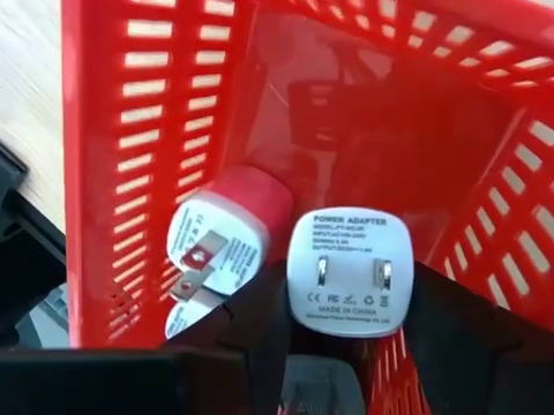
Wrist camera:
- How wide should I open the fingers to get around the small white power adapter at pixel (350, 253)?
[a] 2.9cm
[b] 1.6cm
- a
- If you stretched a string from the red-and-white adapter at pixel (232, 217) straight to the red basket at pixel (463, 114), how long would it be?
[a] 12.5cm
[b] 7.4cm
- b
